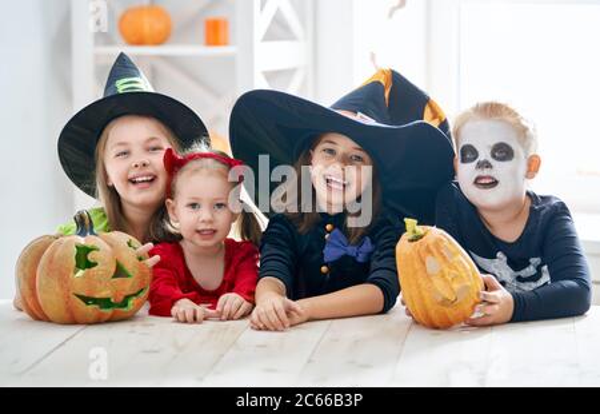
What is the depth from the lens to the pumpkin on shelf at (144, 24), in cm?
340.4
